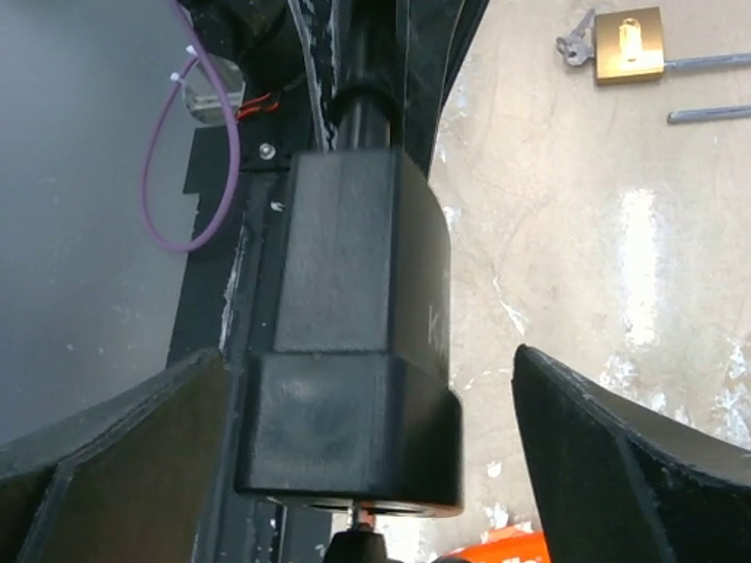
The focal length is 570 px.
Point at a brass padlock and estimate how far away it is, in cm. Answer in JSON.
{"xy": [628, 38], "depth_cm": 41.3}
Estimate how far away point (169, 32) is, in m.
0.569
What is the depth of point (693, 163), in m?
0.388
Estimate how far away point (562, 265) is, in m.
0.394
